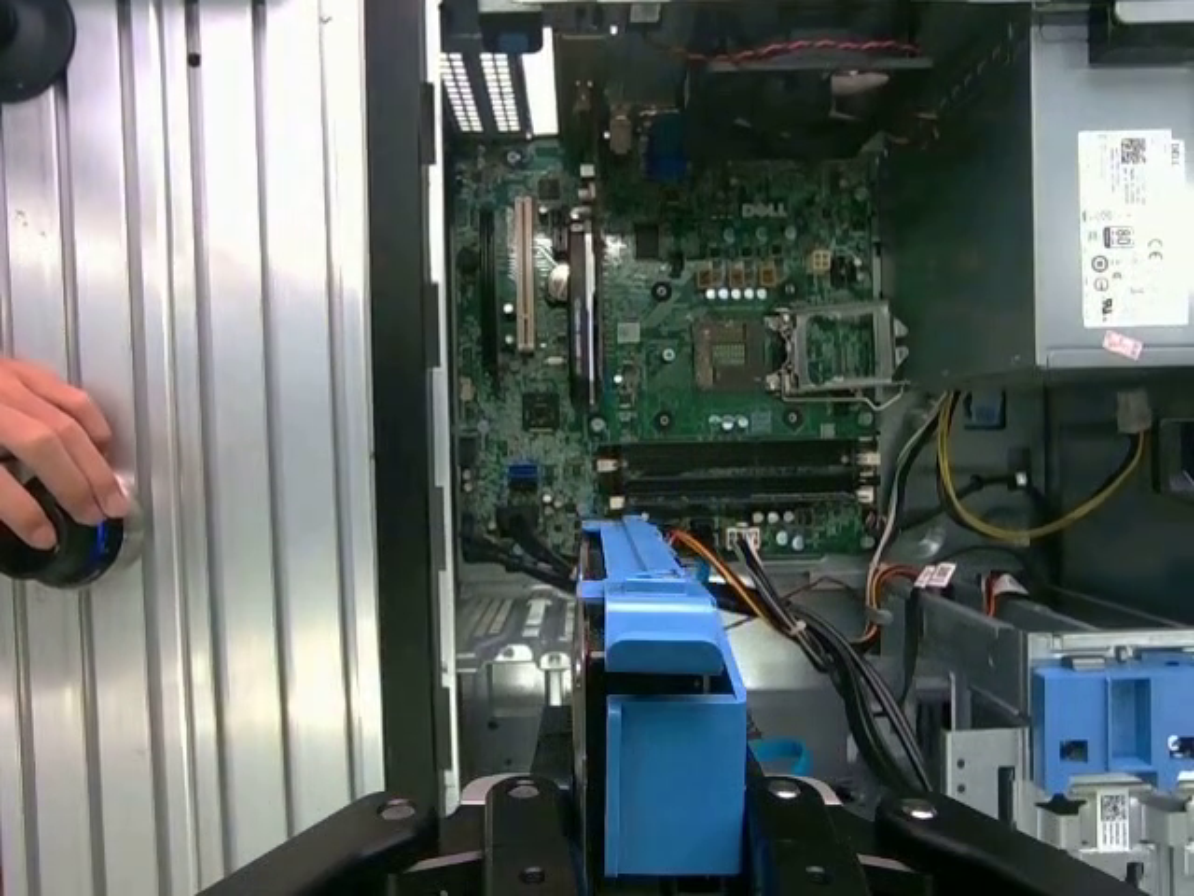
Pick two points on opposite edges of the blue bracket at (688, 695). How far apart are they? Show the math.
Real span ≈ 2.1 cm
Edges: (608, 703), (743, 690)
Apparent span = √((743 - 608)² + (703 - 690)²) = 136 px
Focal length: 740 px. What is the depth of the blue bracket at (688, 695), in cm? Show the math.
Distance from the camera = focal length · real span / apparent span = 740 · 2.1 / 136 = 11.4 cm
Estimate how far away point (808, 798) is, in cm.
11.1
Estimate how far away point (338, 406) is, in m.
0.447
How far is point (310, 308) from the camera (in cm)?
44.6
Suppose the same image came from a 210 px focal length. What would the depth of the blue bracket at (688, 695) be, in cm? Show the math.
Distance from the camera = focal length · real span / apparent span = 210 · 2.1 / 136 = 3.2 cm
